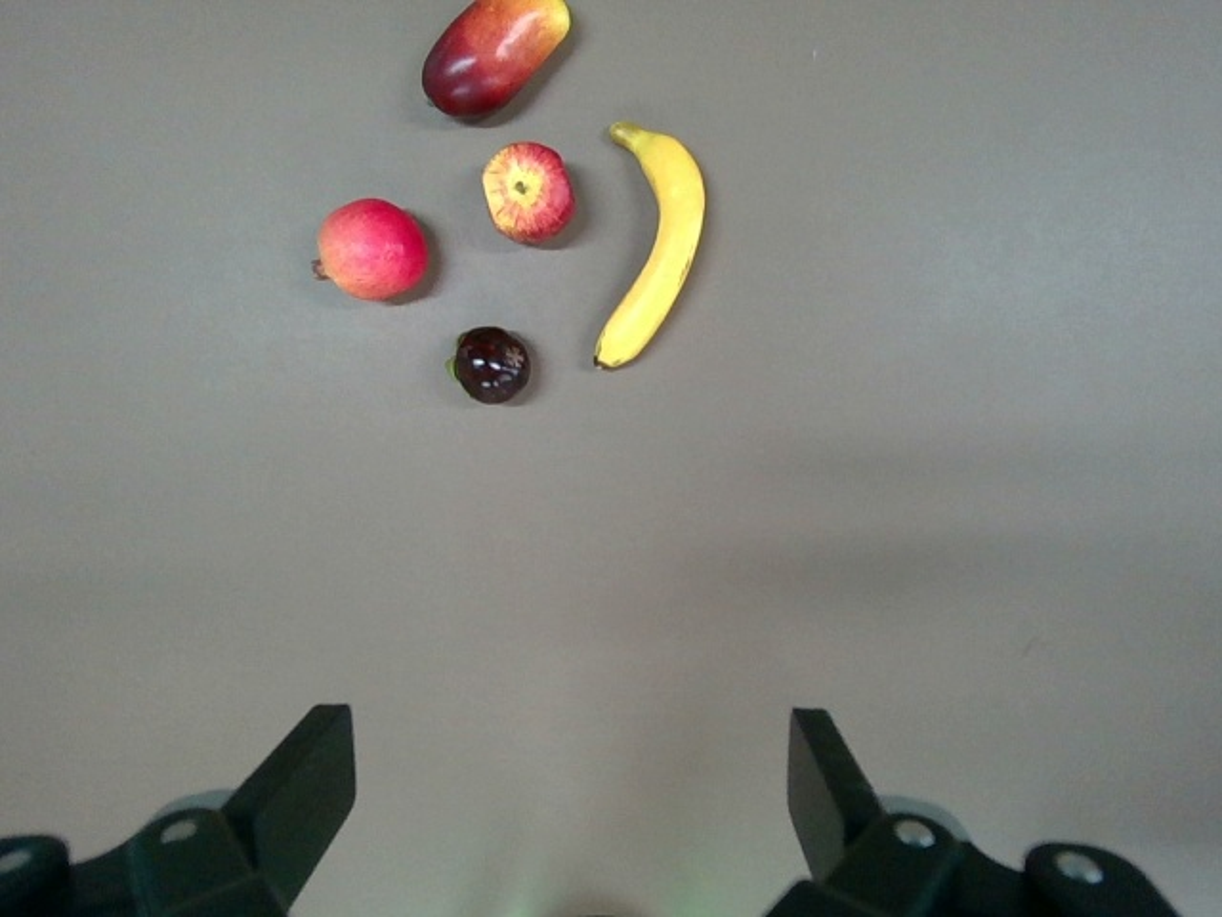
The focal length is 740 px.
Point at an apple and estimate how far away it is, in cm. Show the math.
Pixel: (527, 190)
Edges: (516, 144), (540, 241)
Apparent size = √((540 − 516)² + (241 − 144)²) = 100 px
Real size ≈ 6.9 cm
Depth = focal length × real size / apparent size = 740 × 6.9 / 100 = 51.1 cm
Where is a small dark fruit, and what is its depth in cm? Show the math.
Pixel: (489, 363)
Edges: (462, 335), (519, 392)
Apparent size = √((519 − 462)² + (392 − 335)²) = 81 px
Real size ≈ 6.2 cm
Depth = focal length × real size / apparent size = 740 × 6.2 / 81 = 56.6 cm
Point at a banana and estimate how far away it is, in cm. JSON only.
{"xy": [673, 172], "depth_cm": 56.1}
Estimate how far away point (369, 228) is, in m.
0.541
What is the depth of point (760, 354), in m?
0.612
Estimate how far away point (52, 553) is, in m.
0.651
